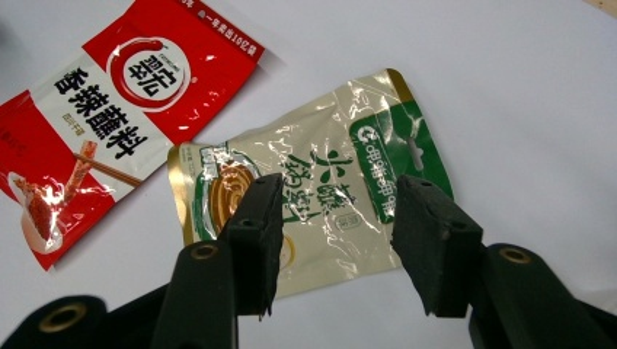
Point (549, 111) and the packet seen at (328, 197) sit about 6.4 in from each other.
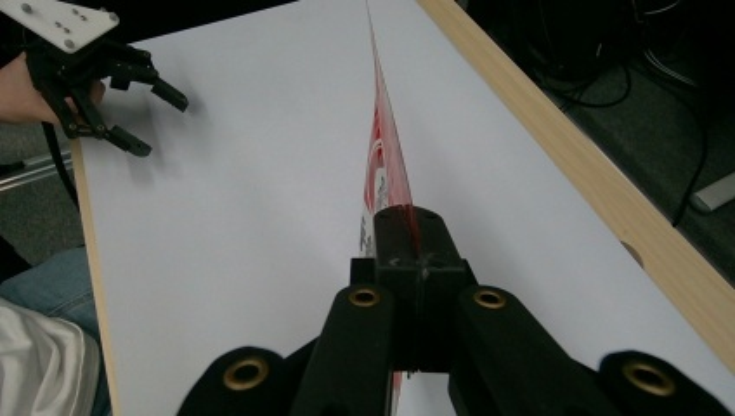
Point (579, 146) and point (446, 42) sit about 9.3 in from each other.
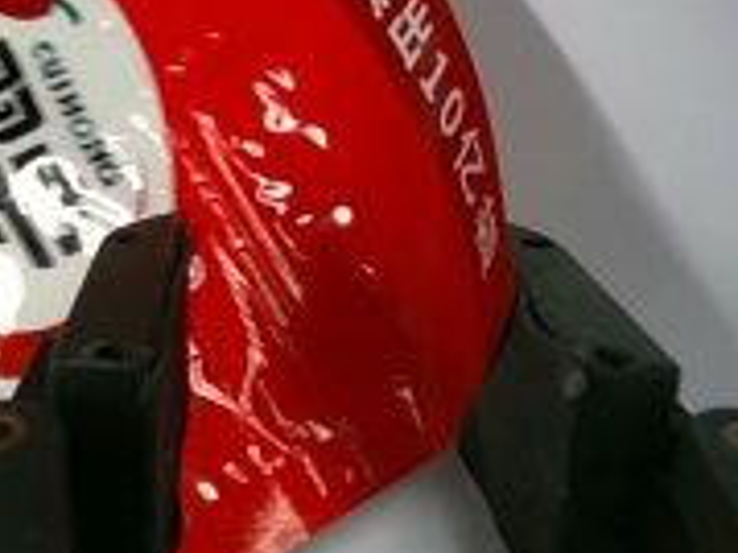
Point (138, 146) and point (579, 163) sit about 2.5 in from each other.
